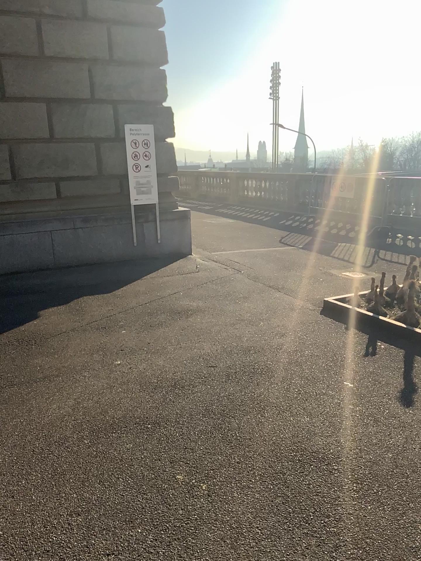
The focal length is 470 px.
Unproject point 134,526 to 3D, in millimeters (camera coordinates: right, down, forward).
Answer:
(-317, 1053, 1949)

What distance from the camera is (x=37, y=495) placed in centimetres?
214

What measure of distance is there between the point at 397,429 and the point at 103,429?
1.66 m

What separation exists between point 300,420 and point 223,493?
2.52 ft

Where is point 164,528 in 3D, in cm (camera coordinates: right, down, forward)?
(-19, 106, 194)

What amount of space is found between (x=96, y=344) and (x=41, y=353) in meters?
0.43

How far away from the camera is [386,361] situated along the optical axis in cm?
356

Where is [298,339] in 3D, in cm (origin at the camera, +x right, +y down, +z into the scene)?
(77, 57, 406)

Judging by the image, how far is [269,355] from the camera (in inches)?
146

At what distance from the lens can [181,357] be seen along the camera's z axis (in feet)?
12.0

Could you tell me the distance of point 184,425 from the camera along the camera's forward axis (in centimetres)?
271

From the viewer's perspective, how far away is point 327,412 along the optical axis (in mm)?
2820

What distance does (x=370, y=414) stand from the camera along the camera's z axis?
2.80 m

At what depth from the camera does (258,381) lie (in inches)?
128

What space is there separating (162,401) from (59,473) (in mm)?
840

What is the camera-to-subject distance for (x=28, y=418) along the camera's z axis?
2801mm

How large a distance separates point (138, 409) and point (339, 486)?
50.3 inches

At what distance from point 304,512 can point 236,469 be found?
410 mm
